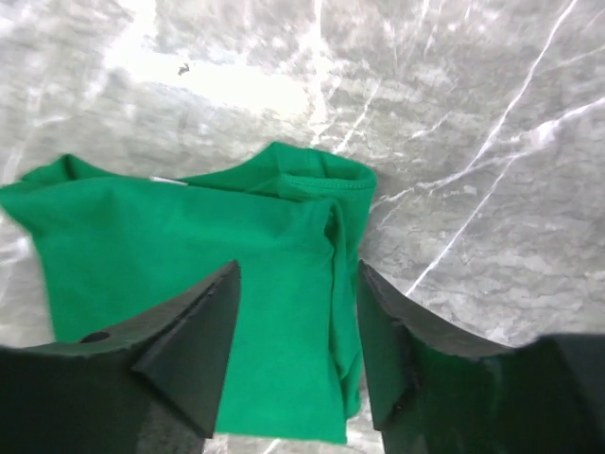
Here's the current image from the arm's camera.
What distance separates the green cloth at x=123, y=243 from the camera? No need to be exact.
It's about 245 mm away.
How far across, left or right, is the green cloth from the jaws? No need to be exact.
For the green cloth: 119 mm to the left.
